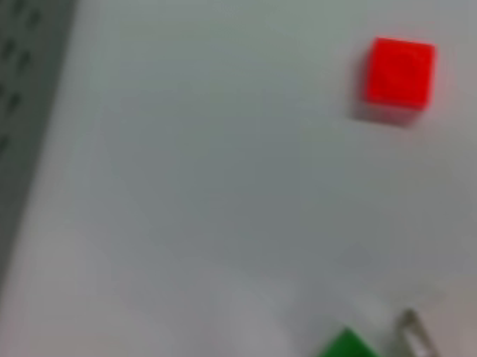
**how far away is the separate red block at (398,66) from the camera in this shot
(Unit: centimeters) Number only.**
21.6

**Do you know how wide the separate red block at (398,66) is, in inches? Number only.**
0.6

